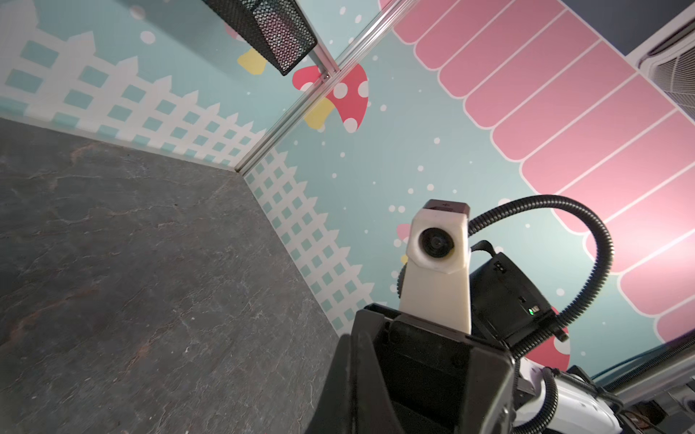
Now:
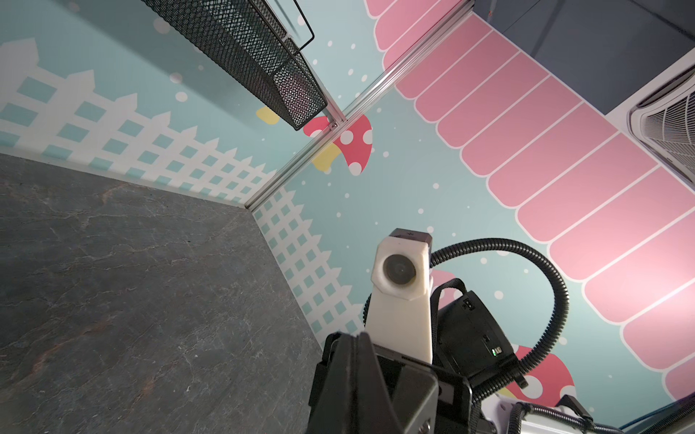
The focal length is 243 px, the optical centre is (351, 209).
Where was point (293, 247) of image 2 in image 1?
[288, 211]
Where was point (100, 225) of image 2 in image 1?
[72, 187]
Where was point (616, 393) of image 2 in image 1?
[607, 338]
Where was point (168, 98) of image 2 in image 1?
[132, 39]
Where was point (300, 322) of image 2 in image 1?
[300, 283]
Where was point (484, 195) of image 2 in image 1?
[487, 149]
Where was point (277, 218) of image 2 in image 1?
[270, 182]
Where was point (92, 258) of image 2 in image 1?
[66, 222]
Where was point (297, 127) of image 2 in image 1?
[284, 72]
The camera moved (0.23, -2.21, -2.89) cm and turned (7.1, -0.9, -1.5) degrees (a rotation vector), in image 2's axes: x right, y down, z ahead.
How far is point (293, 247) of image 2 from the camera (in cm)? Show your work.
In image 1: (288, 211)
Lens distortion: small
Corrected for the turn = (288, 211) rotated by (-7.1, 0.9, 1.5) degrees = (291, 240)
Parallax in y = 240 - 247 = -7 px, too small to triangulate
Estimated depth ≈ 82.4 cm
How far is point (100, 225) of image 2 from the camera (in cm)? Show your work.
In image 1: (72, 187)
Lens distortion: small
Corrected for the turn = (72, 187) rotated by (-7.1, 0.9, 1.5) degrees = (82, 210)
Parallax in x = 82 - 100 = -18 px
Pixels from centre = 82 - 351 = -269 px
Depth = (focal length · move right - pixels from centre · move ahead) / parallax = (243 · 0.23 - (-269) · (-2.89)) / (-18) = (55.89 - 777.41) / (-18) = -721.52 / (-18) = 40.1 cm
